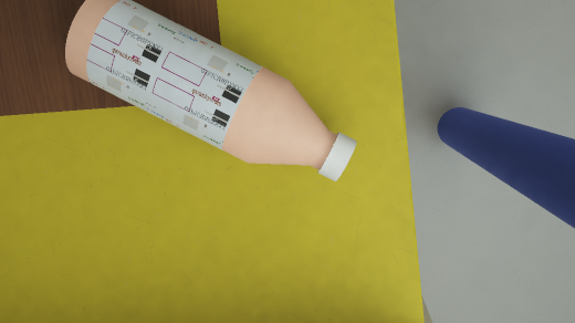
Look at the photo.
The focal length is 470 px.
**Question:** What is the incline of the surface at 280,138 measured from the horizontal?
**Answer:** ~25°

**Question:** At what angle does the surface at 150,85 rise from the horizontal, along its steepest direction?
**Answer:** ~16°

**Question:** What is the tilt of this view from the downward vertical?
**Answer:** ~12°

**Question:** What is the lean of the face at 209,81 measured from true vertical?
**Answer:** ~70°

